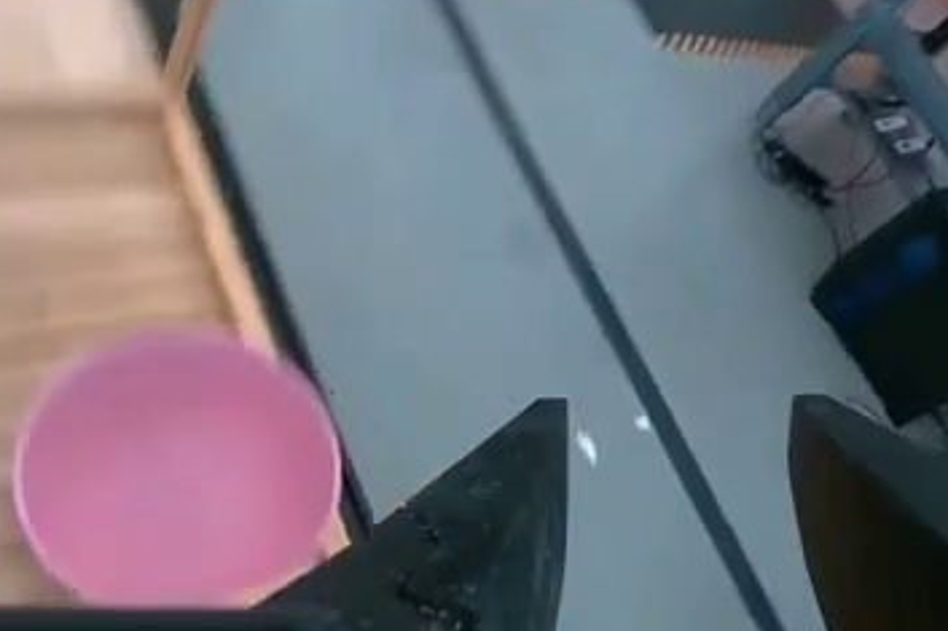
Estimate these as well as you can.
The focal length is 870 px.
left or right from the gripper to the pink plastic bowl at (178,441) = Left.
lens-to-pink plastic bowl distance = 0.473 m.
